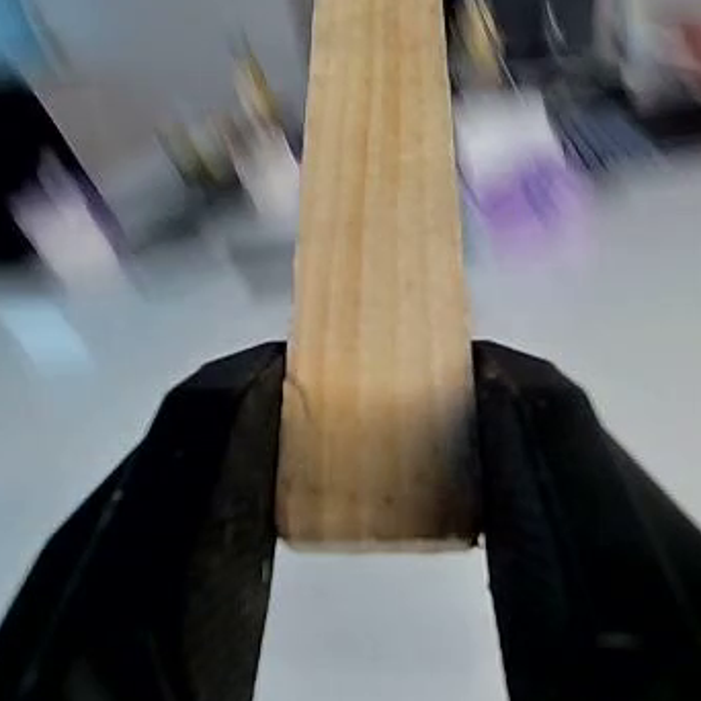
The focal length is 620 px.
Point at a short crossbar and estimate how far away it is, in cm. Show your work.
Pixel: (376, 165)
Opposite edges: (300, 224), (460, 224)
Size in pixels = 460 - 300 = 160 px
Actual size ≈ 2.8 cm
Distance = focal length × actual size / size in pixels = 620 × 2.8 / 160 = 10.8 cm
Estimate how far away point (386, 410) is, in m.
0.09
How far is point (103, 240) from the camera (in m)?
0.83
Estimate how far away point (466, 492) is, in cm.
8.4
